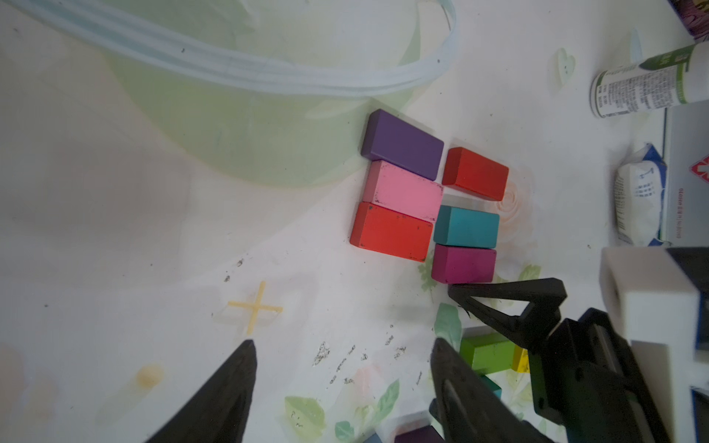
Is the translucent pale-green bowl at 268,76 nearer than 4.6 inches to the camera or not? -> No.
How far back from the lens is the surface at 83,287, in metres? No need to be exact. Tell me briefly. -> The camera sees the surface at 83,287 at a depth of 0.12 metres.
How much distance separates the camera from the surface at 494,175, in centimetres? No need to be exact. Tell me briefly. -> The distance between the lens and the surface at 494,175 is 22 centimetres.
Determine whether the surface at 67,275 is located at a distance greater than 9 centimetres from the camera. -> Yes.
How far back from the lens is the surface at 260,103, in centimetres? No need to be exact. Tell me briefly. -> In this image, the depth of the surface at 260,103 is roughly 15 centimetres.
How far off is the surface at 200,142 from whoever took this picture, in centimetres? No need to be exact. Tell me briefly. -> The camera sees the surface at 200,142 at a depth of 14 centimetres.
